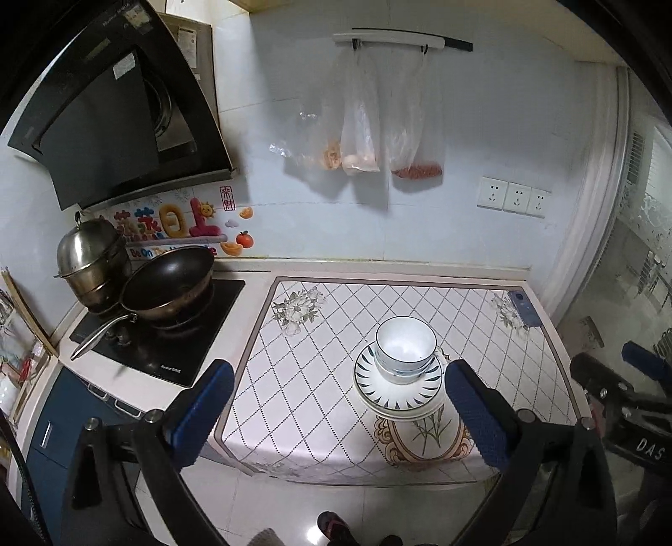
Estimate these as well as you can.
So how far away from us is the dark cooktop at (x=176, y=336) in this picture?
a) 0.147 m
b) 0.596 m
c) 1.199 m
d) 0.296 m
b) 0.596 m

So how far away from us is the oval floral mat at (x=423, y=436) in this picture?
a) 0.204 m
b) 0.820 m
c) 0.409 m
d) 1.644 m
c) 0.409 m

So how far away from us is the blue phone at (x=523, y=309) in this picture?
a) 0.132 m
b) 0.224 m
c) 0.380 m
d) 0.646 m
d) 0.646 m

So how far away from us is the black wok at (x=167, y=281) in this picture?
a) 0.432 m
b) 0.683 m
b) 0.683 m

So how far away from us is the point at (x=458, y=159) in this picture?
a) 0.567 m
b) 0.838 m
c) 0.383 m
a) 0.567 m

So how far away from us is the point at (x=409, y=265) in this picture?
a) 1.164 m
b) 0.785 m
b) 0.785 m

